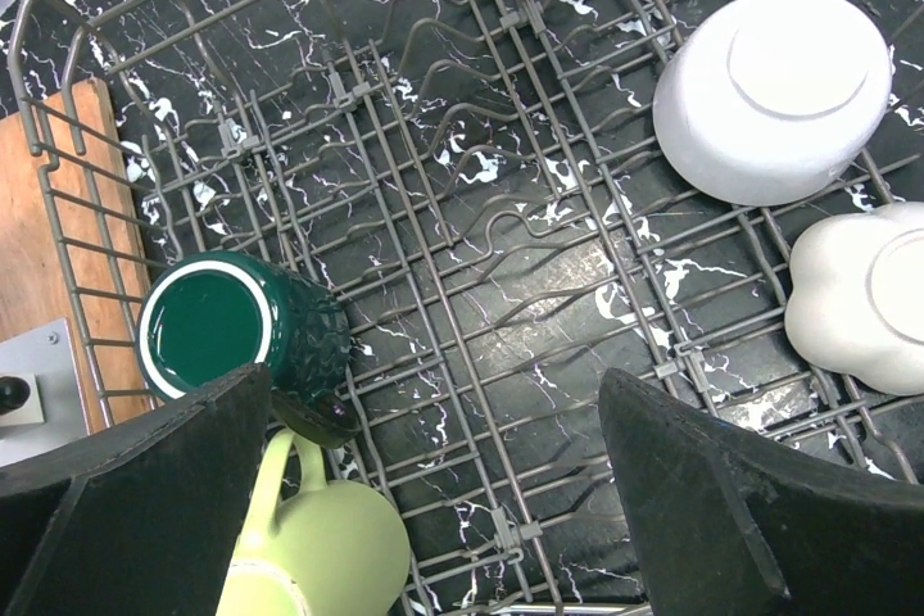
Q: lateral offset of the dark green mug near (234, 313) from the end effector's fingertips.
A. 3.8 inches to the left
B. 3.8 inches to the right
A
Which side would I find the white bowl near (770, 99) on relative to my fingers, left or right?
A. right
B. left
A
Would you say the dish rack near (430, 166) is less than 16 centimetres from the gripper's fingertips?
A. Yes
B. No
B
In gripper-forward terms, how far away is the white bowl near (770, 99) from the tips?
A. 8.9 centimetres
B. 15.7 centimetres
B
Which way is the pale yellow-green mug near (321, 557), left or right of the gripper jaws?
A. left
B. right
A
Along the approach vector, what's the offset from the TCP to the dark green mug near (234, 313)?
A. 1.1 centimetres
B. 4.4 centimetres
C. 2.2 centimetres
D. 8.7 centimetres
D
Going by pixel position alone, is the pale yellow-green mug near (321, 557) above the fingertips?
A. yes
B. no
B
